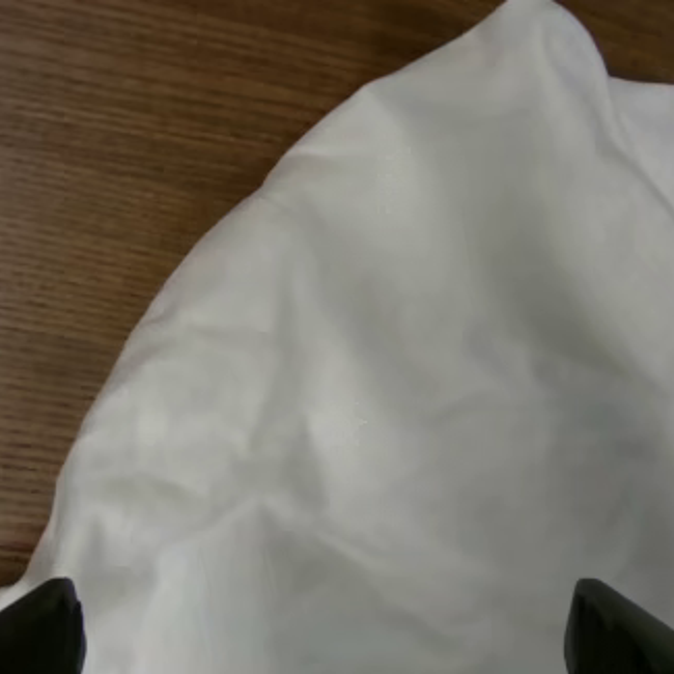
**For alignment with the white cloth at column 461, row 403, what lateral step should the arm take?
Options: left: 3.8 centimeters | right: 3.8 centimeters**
right: 3.8 centimeters

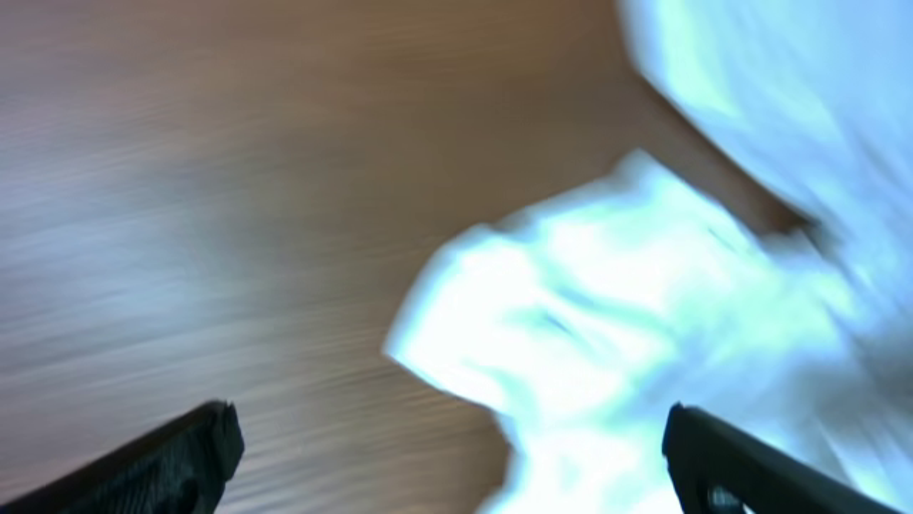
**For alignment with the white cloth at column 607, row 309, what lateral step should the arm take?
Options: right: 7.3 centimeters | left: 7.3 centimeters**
right: 7.3 centimeters

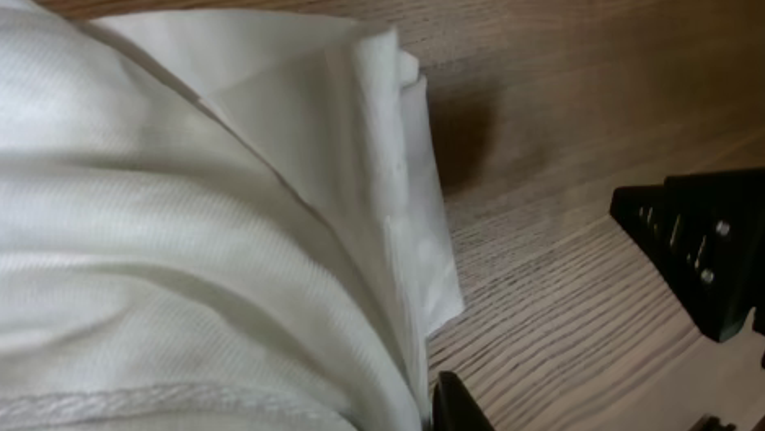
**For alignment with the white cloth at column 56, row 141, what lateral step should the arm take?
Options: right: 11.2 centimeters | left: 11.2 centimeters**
left: 11.2 centimeters

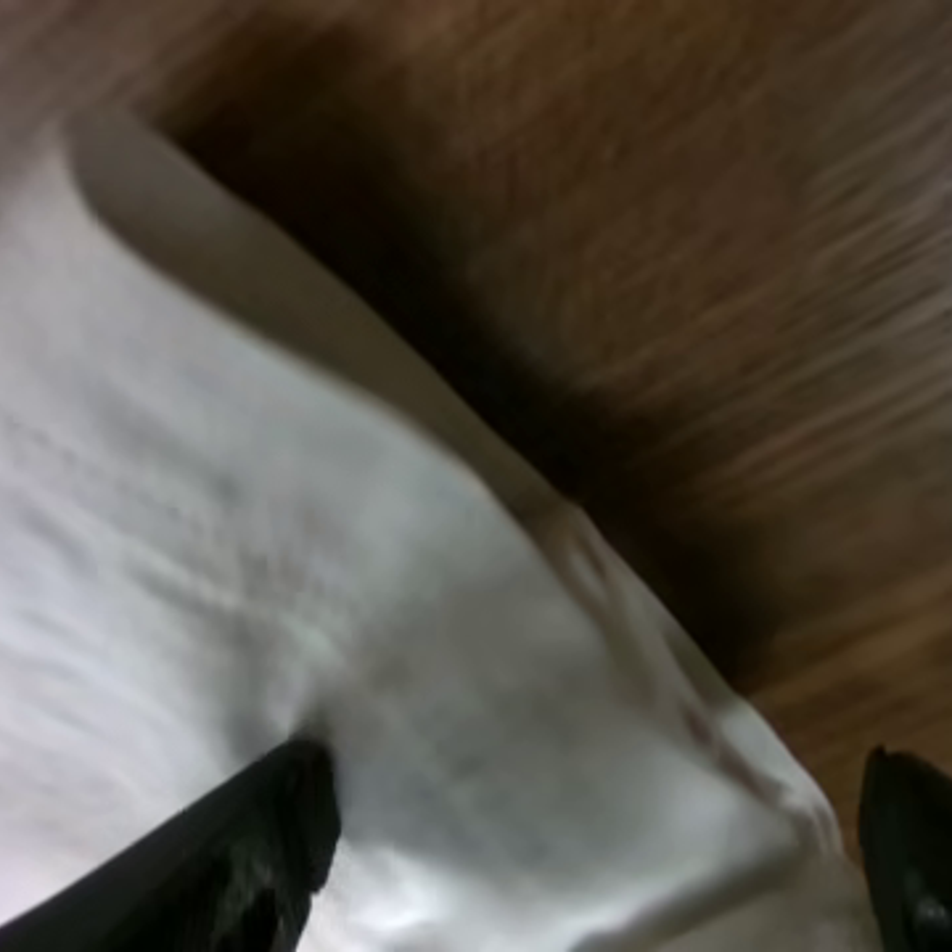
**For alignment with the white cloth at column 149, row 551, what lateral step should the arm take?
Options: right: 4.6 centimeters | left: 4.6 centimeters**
left: 4.6 centimeters

